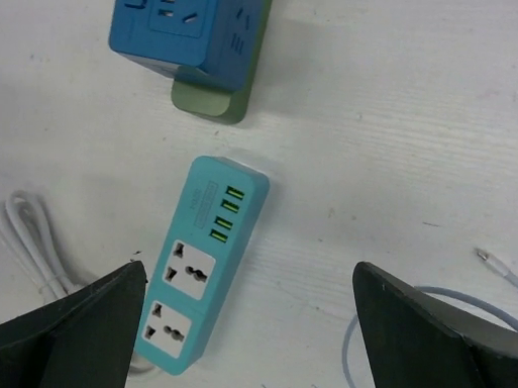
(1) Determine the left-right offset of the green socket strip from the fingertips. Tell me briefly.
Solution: Roughly 2.2 cm left.
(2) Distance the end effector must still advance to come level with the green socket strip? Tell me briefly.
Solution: About 14.3 cm.
